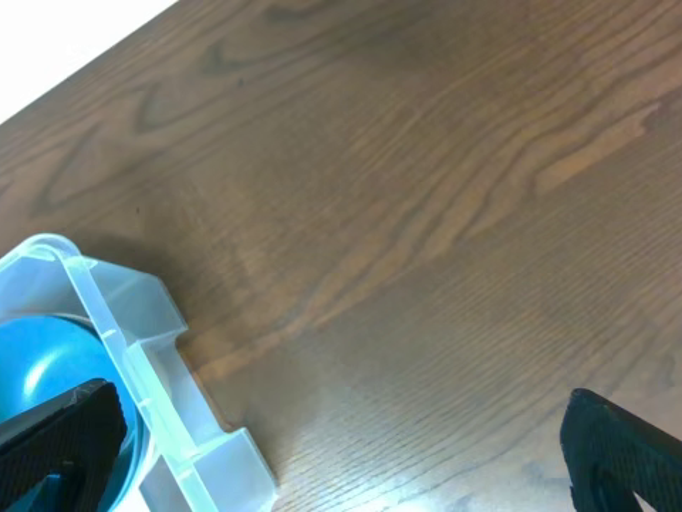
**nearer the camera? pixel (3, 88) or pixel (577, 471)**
Looks like pixel (577, 471).

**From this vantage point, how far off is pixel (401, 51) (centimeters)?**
41.6 centimetres from the camera.

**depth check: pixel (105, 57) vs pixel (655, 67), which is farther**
Pixel (105, 57) lies farther out.

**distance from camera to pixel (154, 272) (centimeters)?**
About 44.1 centimetres from the camera.

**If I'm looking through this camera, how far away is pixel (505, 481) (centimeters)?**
It's roughly 37.5 centimetres from the lens.

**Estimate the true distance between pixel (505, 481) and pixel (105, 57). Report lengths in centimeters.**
They're about 54.9 centimetres apart.

